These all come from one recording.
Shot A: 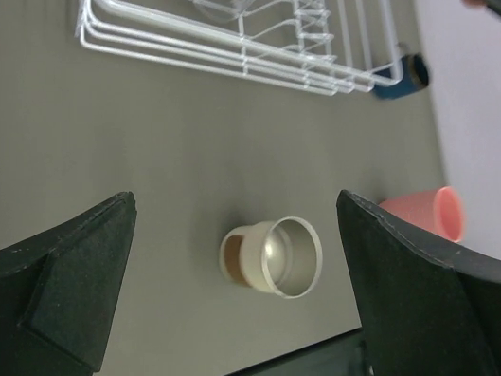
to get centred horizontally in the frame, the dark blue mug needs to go left.
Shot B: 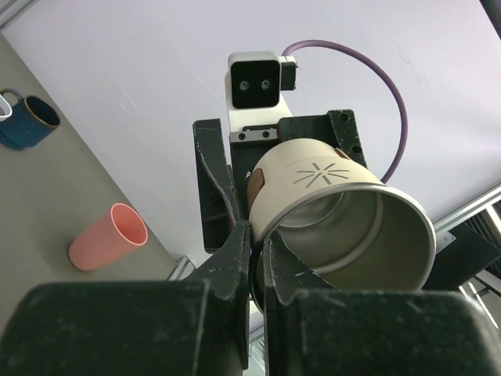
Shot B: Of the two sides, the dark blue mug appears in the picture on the left.
